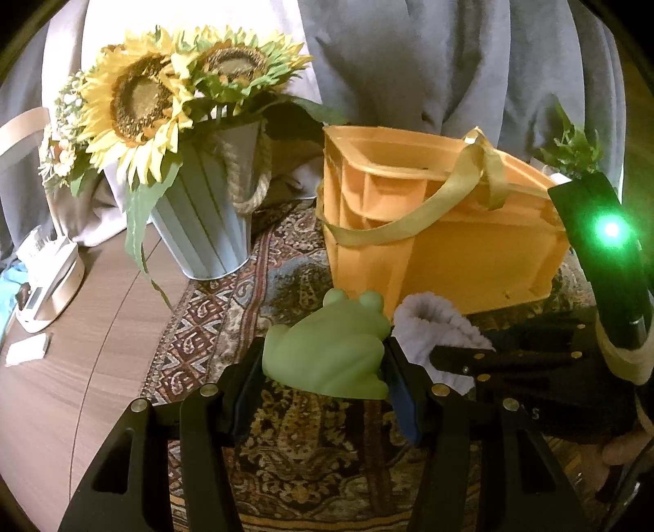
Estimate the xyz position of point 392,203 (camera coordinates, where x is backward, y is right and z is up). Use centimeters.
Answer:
(-13.7, 3.9, 4.3)

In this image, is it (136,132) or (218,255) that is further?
(218,255)

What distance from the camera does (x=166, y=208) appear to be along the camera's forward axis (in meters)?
0.189

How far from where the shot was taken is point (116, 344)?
0.196m

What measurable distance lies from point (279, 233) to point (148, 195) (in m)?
0.230

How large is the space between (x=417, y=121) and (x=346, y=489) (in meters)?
0.459

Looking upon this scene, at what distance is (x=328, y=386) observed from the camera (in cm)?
8.4

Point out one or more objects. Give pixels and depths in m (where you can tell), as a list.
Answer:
- orange caddy [482, 246]: 0.179 m
- small potted plant [572, 152]
- soft green frog [331, 352]: 0.087 m
- patterned rug [212, 327]: 0.220 m

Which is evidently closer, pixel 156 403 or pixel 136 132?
pixel 136 132

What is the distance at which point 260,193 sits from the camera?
244 mm

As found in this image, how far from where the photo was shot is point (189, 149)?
0.500ft

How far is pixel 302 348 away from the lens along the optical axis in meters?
0.089

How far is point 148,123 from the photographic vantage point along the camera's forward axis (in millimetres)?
100

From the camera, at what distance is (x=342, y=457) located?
0.138m

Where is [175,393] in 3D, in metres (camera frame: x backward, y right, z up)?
(-0.166, -0.123, -0.096)

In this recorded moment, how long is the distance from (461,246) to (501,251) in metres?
0.053

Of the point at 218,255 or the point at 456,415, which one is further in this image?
the point at 218,255

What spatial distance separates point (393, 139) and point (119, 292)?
408mm
